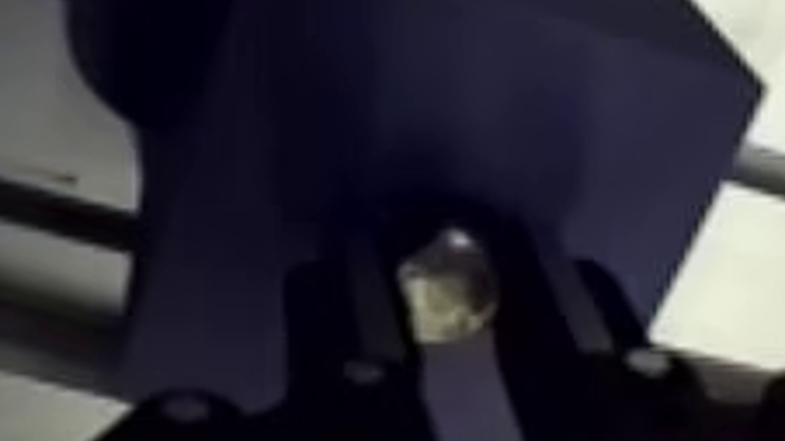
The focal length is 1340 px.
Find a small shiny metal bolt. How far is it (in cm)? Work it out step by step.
Pixel: (442, 272)
Endpoints: (431, 237), (465, 339)
Apparent size = √((465 − 431)² + (339 − 237)²) = 108 px
Physical size ≈ 1.5 cm
Distance = focal length × physical size / apparent size = 1340 × 1.5 / 108 = 18.6 cm
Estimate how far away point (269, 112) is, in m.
0.18
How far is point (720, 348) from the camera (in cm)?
27.7
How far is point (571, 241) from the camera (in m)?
0.18
